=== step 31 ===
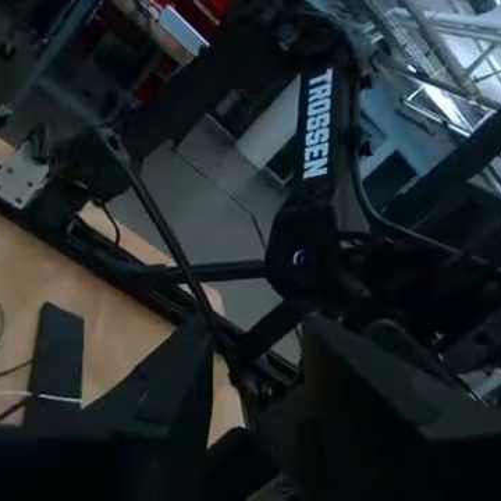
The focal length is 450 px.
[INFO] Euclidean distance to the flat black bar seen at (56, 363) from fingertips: 39.4 cm
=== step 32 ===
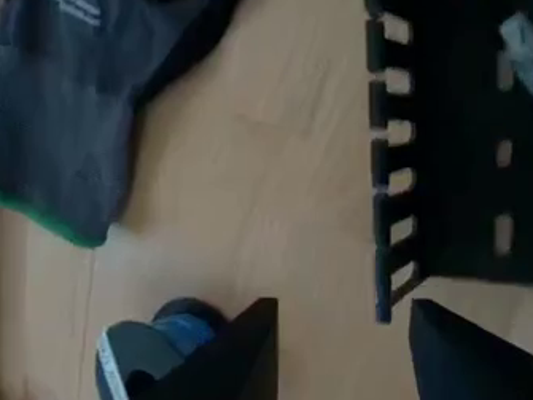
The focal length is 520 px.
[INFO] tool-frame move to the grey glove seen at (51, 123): 12.5 cm left, 2.2 cm up and 13.9 cm forward
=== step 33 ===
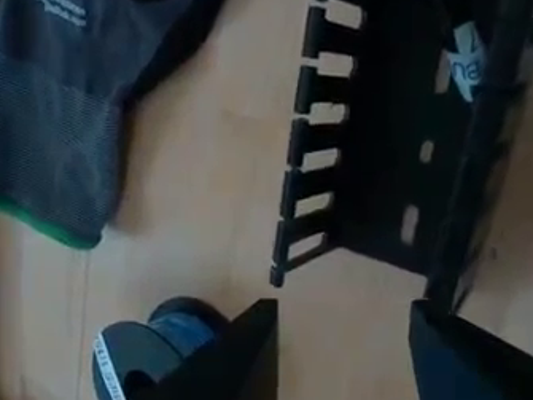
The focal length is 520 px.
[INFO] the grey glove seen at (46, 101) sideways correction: 12.5 cm left
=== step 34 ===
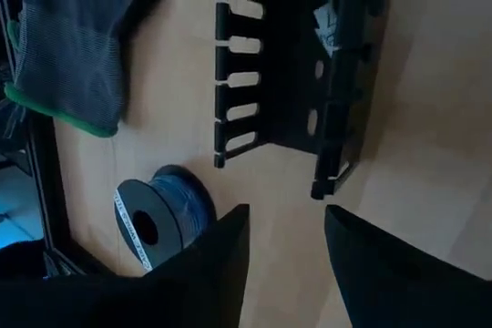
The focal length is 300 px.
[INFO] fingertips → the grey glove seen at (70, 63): 19.6 cm
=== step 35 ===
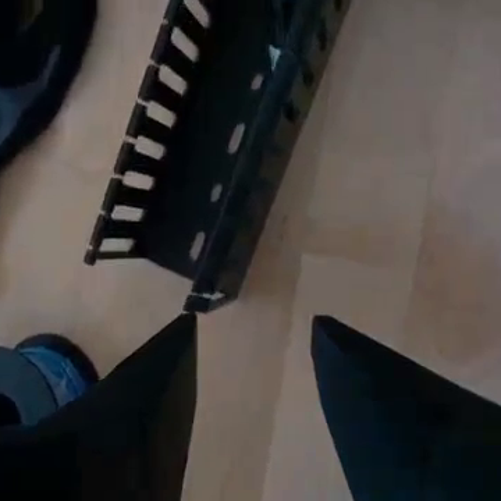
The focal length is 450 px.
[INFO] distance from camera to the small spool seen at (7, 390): 20.4 cm
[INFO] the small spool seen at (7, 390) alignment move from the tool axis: 10.7 cm left and 7.3 cm down
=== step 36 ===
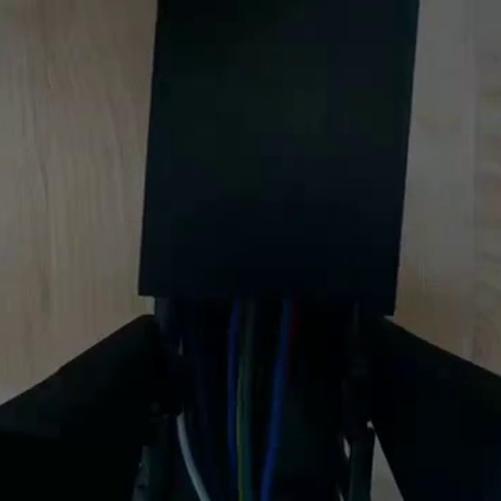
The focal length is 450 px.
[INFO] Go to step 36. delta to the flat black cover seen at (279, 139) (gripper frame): 0.2 cm right, 4.6 cm up and 0.3 cm back
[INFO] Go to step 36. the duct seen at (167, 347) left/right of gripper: left
